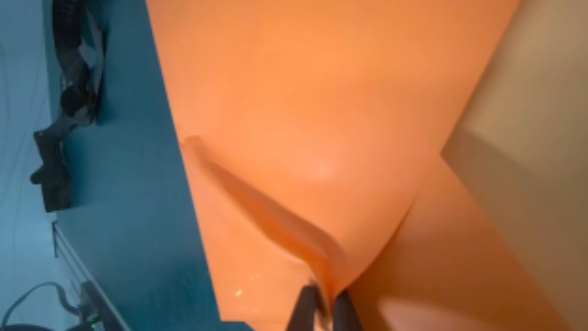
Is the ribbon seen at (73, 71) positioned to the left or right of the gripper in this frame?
left

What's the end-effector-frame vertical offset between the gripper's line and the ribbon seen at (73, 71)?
42 mm up

